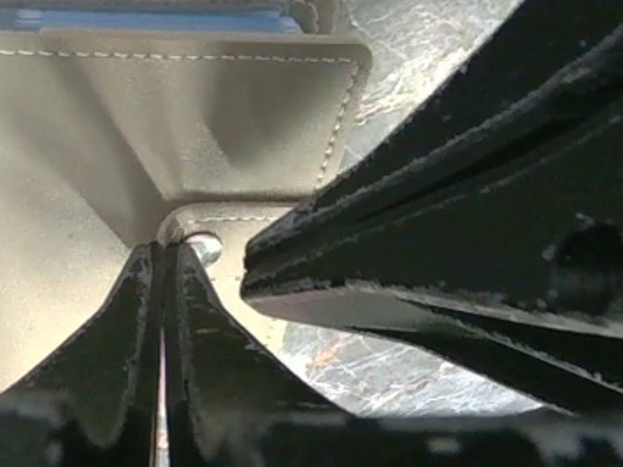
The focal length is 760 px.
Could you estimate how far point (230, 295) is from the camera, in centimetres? about 15.4 cm
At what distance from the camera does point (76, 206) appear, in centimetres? about 13.3 cm
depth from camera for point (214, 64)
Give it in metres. about 0.121 m
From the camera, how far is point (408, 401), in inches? about 9.5 in
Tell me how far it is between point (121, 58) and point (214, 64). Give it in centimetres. about 1.5 cm
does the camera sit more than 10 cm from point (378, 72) yes
